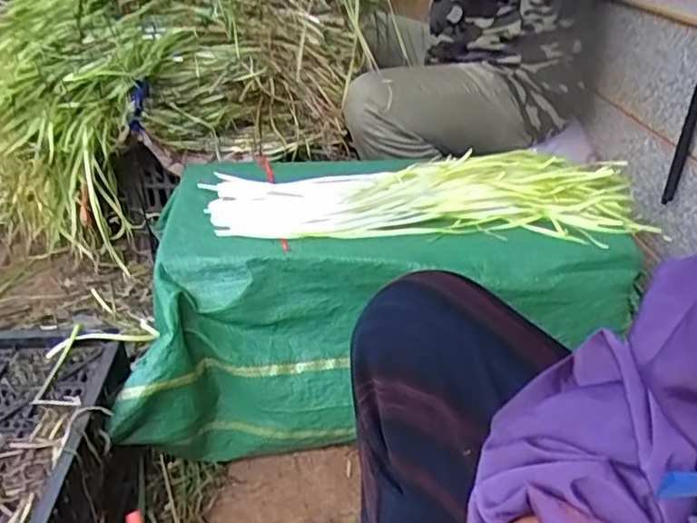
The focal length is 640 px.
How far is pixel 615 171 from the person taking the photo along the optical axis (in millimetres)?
1005

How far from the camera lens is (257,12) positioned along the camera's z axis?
1114 millimetres

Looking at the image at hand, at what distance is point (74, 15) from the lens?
43.10 inches

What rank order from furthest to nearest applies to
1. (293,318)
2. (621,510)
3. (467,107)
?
(467,107) > (293,318) > (621,510)

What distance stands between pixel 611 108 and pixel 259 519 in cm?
98.9

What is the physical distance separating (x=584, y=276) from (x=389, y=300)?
0.461 metres

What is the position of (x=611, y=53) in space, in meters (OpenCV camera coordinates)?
(0.514, -0.408, 1.251)

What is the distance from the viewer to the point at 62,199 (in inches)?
46.54

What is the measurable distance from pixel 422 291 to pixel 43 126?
0.894 metres

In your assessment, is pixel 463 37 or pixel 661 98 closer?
pixel 661 98

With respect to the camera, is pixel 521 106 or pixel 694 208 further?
pixel 521 106

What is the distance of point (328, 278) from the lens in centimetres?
82.9

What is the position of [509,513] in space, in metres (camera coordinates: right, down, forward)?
(0.082, 0.128, 0.326)

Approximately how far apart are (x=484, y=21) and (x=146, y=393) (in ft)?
2.812

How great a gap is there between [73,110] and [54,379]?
55.2 cm

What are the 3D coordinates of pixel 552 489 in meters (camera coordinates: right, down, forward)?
(0.100, 0.112, 0.315)

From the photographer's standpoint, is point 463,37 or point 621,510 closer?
point 621,510

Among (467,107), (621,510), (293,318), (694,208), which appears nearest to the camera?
(621,510)

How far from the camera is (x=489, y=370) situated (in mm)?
454

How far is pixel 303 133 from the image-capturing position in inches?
47.06

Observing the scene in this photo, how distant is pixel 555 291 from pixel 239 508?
0.509 meters

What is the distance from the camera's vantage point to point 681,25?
1.047 meters

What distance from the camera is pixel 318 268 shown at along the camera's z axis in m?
0.818
